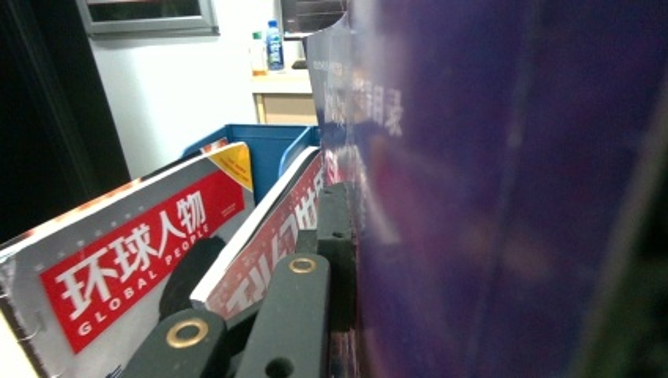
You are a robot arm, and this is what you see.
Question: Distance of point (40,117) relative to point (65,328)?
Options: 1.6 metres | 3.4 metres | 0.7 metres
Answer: 1.6 metres

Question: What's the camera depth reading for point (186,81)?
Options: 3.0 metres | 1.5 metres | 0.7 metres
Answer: 1.5 metres

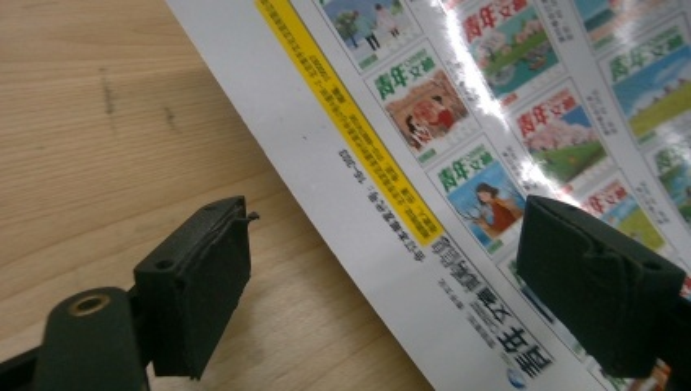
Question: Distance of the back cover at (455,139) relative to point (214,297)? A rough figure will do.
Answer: 0.1 metres

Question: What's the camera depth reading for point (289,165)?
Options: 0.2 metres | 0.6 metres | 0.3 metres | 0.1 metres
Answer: 0.1 metres

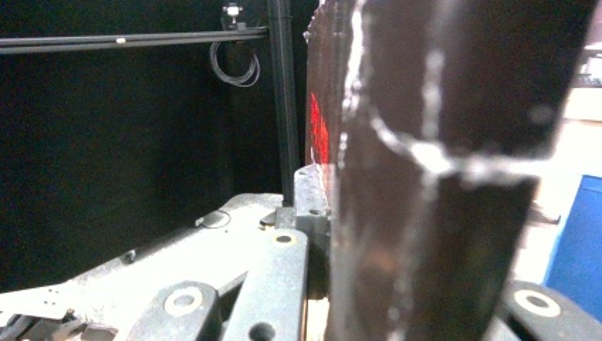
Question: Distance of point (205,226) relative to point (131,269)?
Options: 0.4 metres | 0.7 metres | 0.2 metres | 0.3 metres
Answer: 0.4 metres

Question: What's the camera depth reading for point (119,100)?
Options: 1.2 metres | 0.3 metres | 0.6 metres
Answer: 1.2 metres

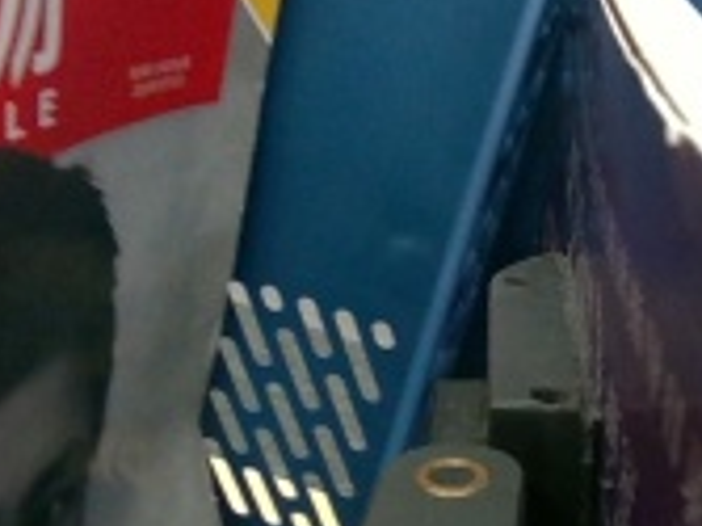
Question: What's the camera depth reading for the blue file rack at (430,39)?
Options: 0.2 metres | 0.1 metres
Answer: 0.2 metres

